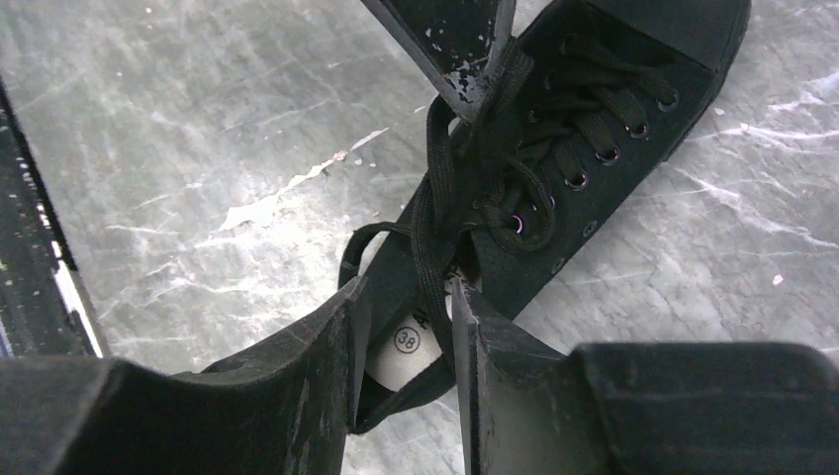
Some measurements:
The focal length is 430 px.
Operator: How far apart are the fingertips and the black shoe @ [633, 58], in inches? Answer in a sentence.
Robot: Distance from the claw tips to the black shoe @ [633, 58] is estimated at 5.1 inches.
